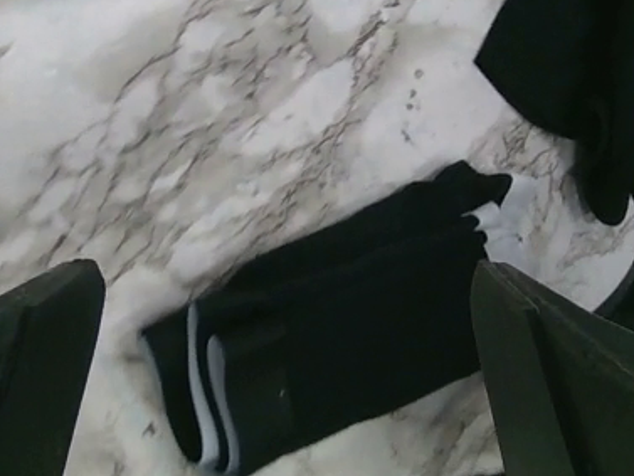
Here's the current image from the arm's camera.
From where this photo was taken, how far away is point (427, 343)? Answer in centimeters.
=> I'd say 33.9 cm.
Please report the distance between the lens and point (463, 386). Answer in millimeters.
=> Close to 389 mm.
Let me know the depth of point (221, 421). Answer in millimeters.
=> Depth: 272 mm.
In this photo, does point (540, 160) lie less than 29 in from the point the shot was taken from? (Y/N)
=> Y
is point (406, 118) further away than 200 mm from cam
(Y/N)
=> Y
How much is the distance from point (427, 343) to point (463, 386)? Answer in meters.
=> Estimated: 0.066 m.
